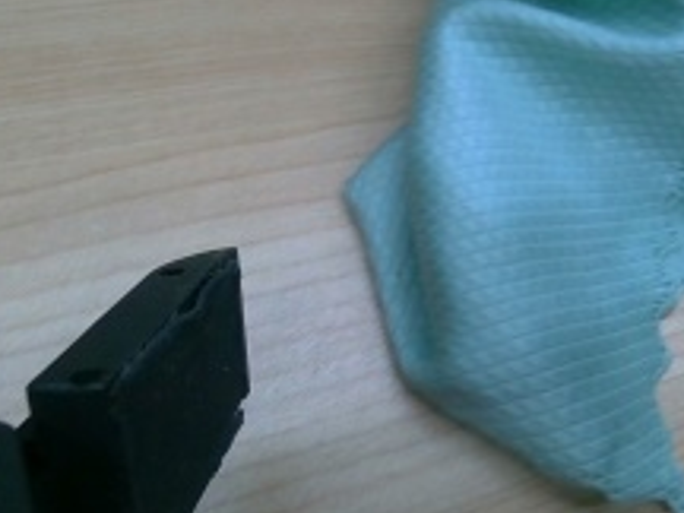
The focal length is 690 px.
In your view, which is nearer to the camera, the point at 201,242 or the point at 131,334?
the point at 131,334

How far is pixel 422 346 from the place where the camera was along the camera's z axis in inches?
4.89

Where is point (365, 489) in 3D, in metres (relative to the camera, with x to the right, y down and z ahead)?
(0.004, 0.039, 0.114)

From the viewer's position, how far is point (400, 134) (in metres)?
0.148

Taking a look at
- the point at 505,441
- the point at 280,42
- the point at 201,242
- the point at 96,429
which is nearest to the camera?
the point at 96,429

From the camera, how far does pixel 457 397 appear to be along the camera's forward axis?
0.385 ft

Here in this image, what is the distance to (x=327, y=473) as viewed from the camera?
11.6 cm

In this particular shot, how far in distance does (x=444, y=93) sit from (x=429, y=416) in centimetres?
6.0

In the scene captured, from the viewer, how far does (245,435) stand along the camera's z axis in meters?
0.119

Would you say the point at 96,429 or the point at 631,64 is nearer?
the point at 96,429

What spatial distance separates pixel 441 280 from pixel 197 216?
0.053 metres

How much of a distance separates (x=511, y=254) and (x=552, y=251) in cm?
1.0

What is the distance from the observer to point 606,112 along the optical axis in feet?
0.451

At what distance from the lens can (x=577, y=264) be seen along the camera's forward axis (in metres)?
0.127

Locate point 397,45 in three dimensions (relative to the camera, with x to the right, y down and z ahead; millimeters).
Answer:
(14, -52, 169)

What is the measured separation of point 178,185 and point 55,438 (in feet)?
0.282

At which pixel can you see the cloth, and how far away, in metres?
(641, 175), 0.143 metres

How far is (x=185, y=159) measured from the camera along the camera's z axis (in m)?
0.151
